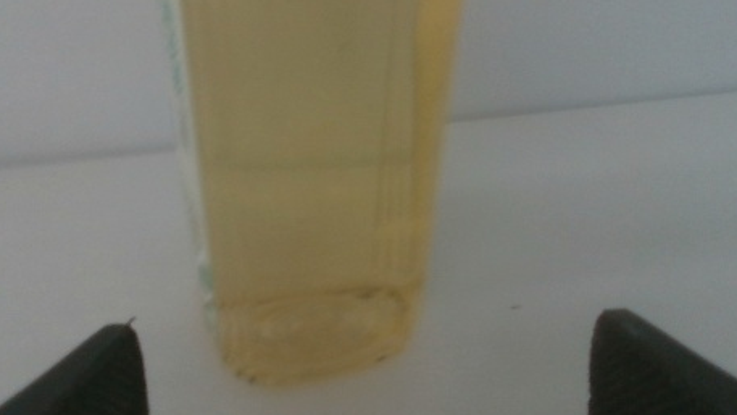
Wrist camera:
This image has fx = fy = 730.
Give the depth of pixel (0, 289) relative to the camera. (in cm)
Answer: From where the picture was taken, pixel (0, 289) is about 22.0 centimetres away.
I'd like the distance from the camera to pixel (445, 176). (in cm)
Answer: Measured from the camera, pixel (445, 176) is 27.3 centimetres away.
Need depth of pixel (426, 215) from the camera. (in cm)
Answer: The camera sees pixel (426, 215) at a depth of 25.7 centimetres.
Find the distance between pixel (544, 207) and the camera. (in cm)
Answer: Relative to the camera, pixel (544, 207) sits at a depth of 26.3 centimetres.
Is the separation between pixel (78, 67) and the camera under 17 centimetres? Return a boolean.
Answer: false
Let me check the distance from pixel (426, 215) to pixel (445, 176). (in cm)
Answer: The real-world distance between pixel (426, 215) and pixel (445, 176) is approximately 2.3 centimetres.
